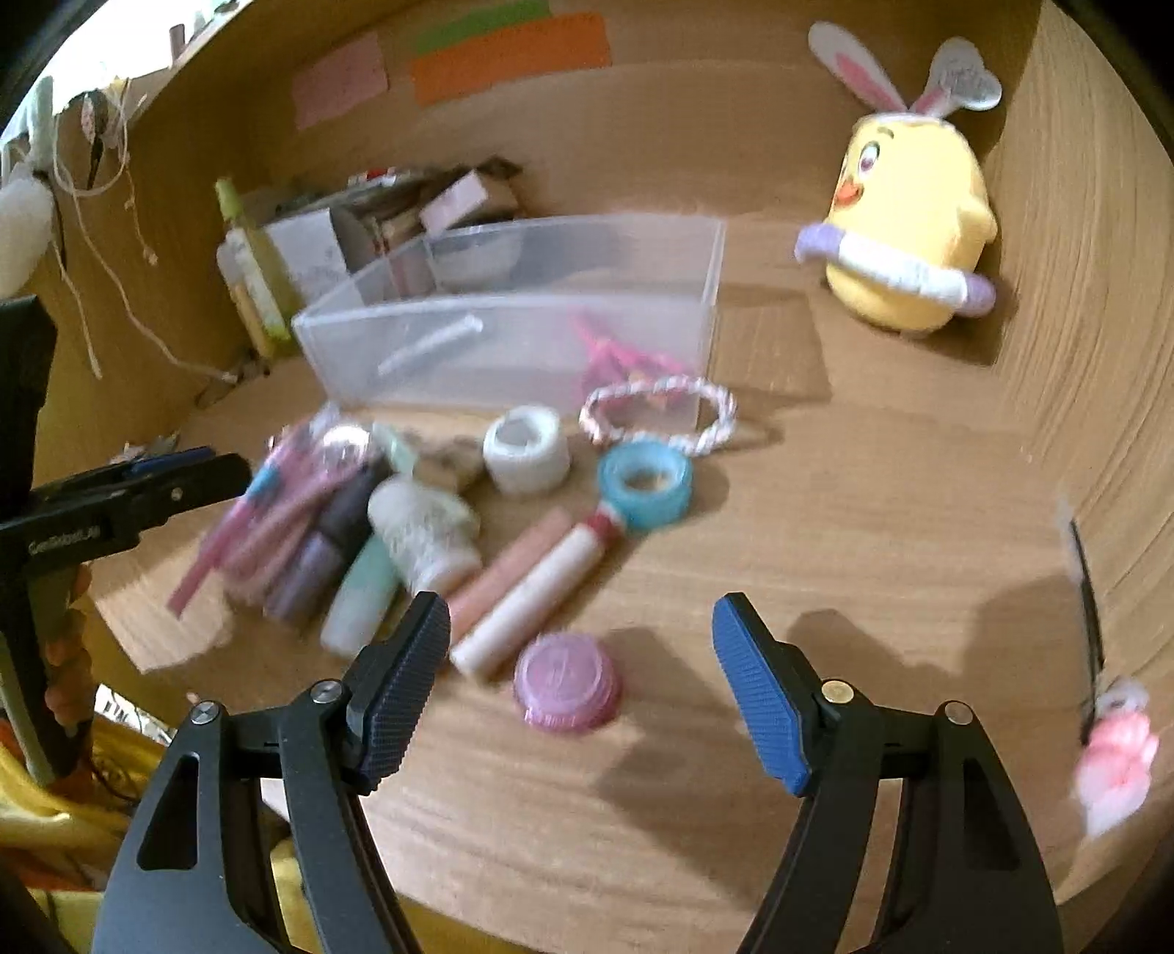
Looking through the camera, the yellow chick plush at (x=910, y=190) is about 7 inches away.
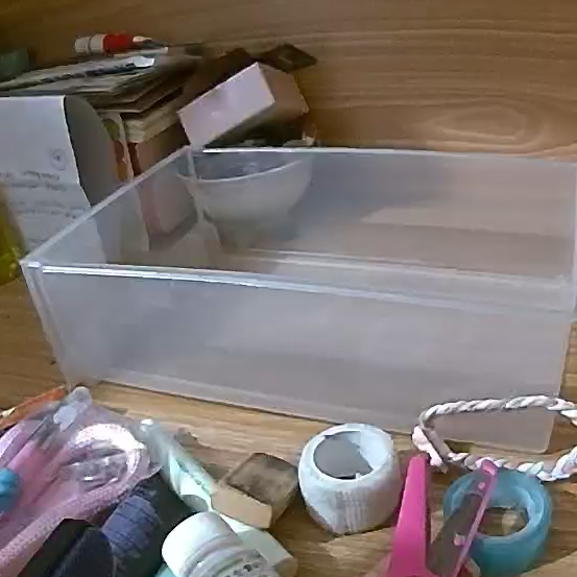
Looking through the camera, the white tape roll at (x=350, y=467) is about 10 inches away.
